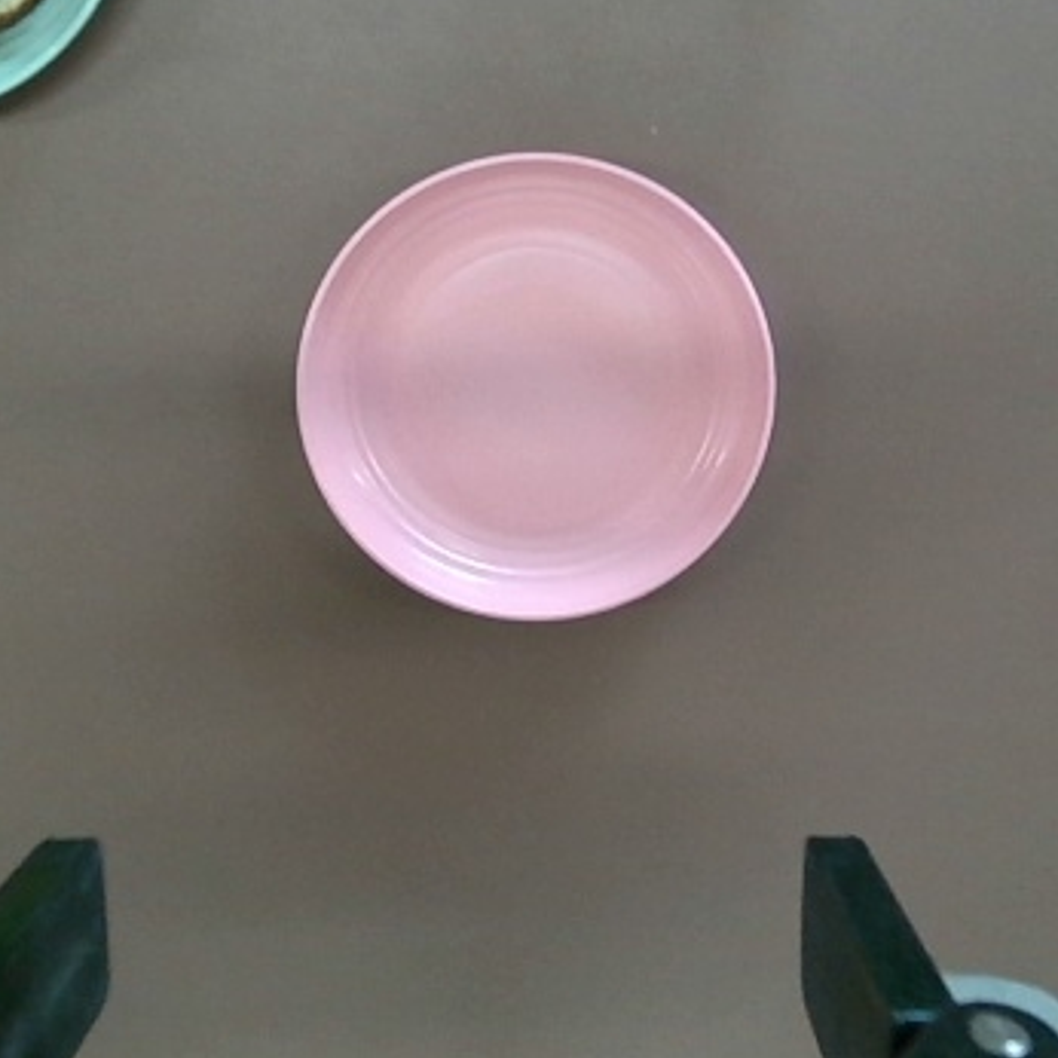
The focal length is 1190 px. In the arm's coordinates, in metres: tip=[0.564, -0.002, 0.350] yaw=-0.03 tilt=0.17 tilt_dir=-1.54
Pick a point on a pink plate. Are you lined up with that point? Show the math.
Pink plate: at (539, 356)
Going straight down, the gripper lands at: (498, 347)
Offset right in the picture ≈ 0.018 m
Offset up in the picture ≈ -0.004 m
Picture right, in the arm's axes = (cos(yaw), sin(yaw)) = (cos(-0.03), sin(-0.03)) = (1.000, -0.030)
Picture up, in the arm's axes = (-sin(yaw), cos(yaw)) = (0.030, 1.000)
Move = offset right × picture right + offset up × picture up = 0.018 × (1.000, -0.030) + (-0.004) × (0.030, 1.000) = (0.018, -0.005) m
Target = tip + move = (0.564, -0.002) + (0.018, -0.005) = (0.582, -0.007) m
Length of the move = √(0.018² + (-0.005)²) = 0.019 m
Lined up (within 0.02 m)? 0.019 < 0.02, so yes
